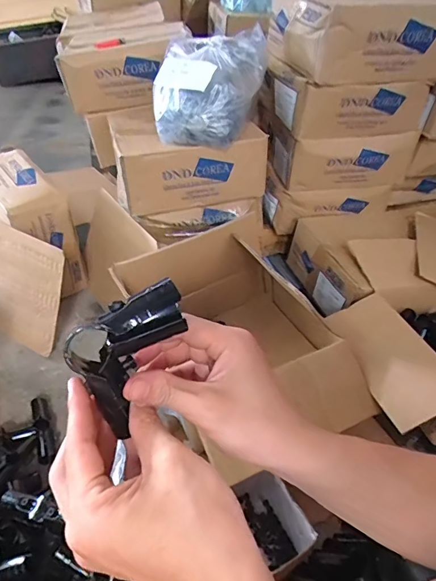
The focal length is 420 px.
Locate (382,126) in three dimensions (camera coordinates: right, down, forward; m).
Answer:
(0.373, -0.371, 0.945)

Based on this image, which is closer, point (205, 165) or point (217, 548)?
point (217, 548)

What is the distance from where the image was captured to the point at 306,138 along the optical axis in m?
0.944

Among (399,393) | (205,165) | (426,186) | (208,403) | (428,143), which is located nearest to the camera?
(208,403)

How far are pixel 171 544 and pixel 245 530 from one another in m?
0.040

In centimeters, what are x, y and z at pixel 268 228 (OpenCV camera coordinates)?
(13.6, -16.5, 111.8)

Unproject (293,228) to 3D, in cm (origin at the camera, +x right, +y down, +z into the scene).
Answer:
(20.2, -16.5, 111.9)

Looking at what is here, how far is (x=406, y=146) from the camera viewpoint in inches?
40.49

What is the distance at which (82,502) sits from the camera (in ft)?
0.708

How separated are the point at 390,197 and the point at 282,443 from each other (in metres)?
1.091

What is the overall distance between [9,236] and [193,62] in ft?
1.786

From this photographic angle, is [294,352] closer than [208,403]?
No

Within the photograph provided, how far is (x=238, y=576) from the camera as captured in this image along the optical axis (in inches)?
7.98

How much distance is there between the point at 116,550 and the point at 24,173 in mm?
995

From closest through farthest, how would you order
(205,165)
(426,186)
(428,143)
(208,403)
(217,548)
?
(217,548)
(208,403)
(205,165)
(428,143)
(426,186)

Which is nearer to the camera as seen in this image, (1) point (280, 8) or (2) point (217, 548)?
(2) point (217, 548)

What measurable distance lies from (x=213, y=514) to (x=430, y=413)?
1.861 feet

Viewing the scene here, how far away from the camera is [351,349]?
73.7 cm

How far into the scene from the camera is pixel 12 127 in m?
2.021

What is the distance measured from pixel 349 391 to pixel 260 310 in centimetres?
33.8

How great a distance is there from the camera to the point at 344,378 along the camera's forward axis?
719mm

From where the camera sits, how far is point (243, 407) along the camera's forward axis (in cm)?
26.9

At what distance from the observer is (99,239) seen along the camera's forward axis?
1080mm
